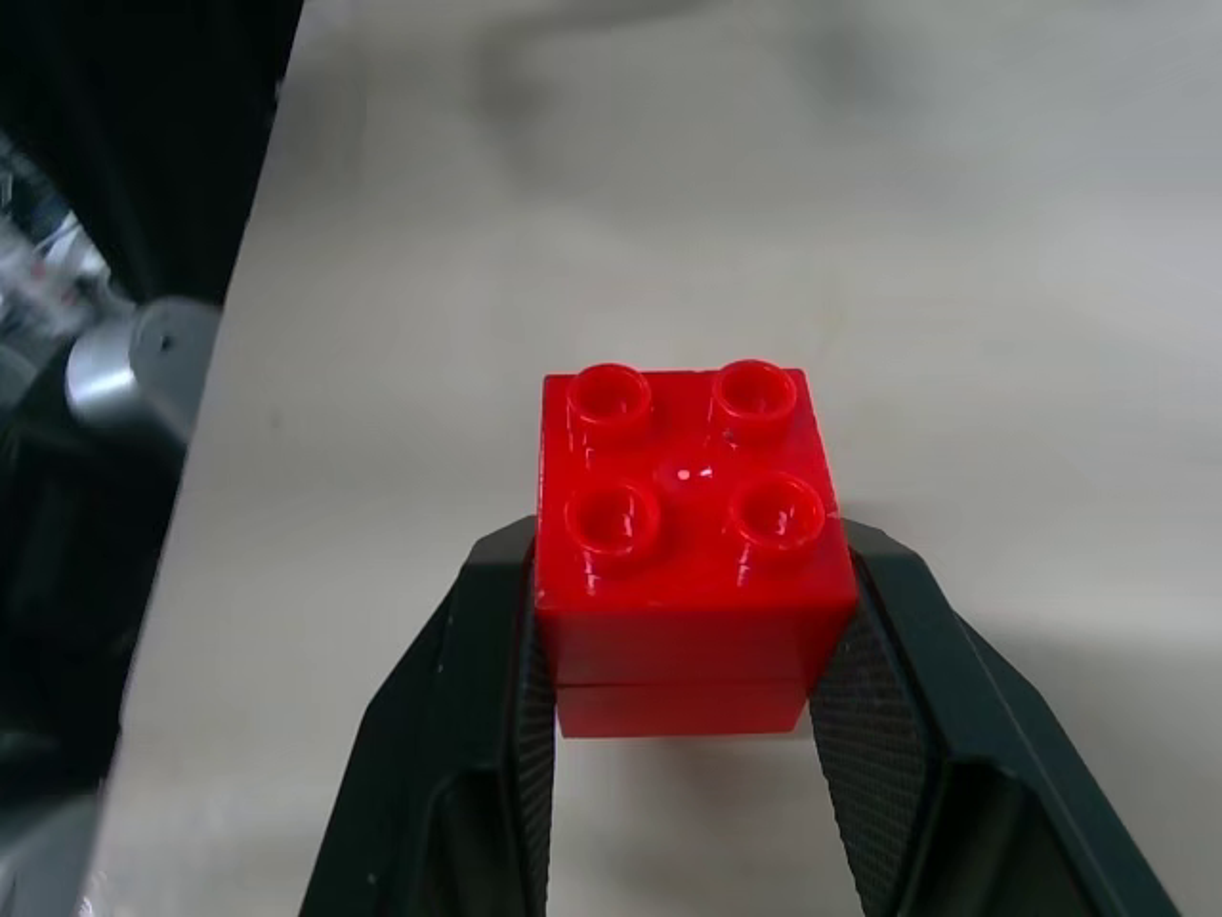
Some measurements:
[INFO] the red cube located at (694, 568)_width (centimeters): 3.0
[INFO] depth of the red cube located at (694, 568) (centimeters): 7.3
